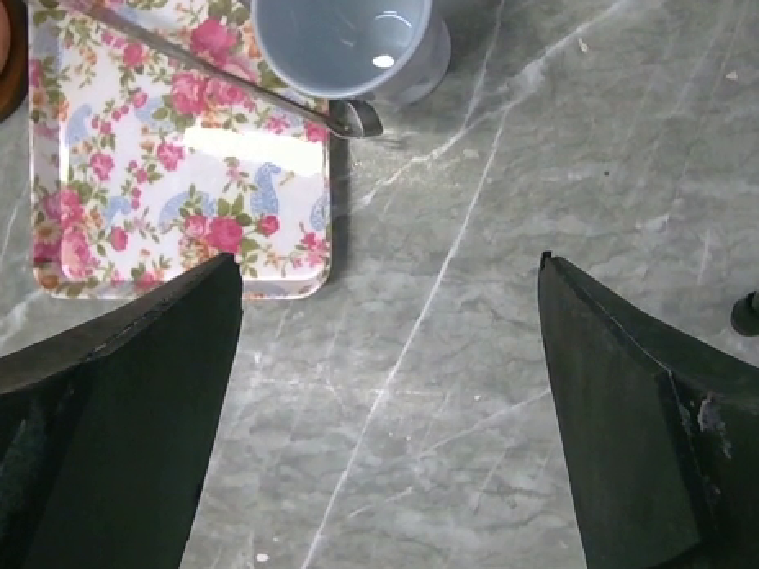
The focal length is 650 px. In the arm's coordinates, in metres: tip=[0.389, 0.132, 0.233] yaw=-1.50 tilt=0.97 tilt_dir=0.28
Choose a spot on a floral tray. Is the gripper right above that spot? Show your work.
Floral tray: pixel (121, 128)
Going straight down, the gripper lands at: (516, 247)
Gap right in the image ≈ -0.256 m
Gap up in the image ≈ 0.076 m
Image right, in the arm's axes = (cos(yaw), sin(yaw)) = (cos(-1.50), sin(-1.50)) = (0.071, -0.997)
Image up, in the arm's axes = (-sin(yaw), cos(yaw)) = (0.997, 0.071)
Move = gap right × image right + gap up × image up = -0.256 × (0.071, -0.997) + 0.076 × (0.997, 0.071) = (0.058, 0.261) m
Goal = tip + move = (0.389, 0.132) + (0.058, 0.261) = (0.447, 0.393) m
Length of the move = √(0.058² + 0.261²) = 0.267 m
Lined up (within 0.02 m)? 0.267 ≥ 0.02, so no
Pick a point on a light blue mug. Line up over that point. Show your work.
Light blue mug: pixel (342, 5)
Going straight down, the gripper lands at: (516, 247)
Gap right in the image ≈ -0.076 m
Gap up in the image ≈ 0.121 m
Image right, in the arm's axes = (cos(yaw), sin(yaw)) = (cos(-1.50), sin(-1.50)) = (0.071, -0.997)
Image up, in the arm's axes = (-sin(yaw), cos(yaw)) = (0.997, 0.071)
Move = gap right × image right + gap up × image up = -0.076 × (0.071, -0.997) + 0.121 × (0.997, 0.071) = (0.115, 0.084) m
Goal = tip + move = (0.389, 0.132) + (0.115, 0.084) = (0.504, 0.216) m
Length of the move = √(0.115² + 0.084²) = 0.142 m
Lined up to begin with (within 0.02 m)? 0.142 ≥ 0.02, so no
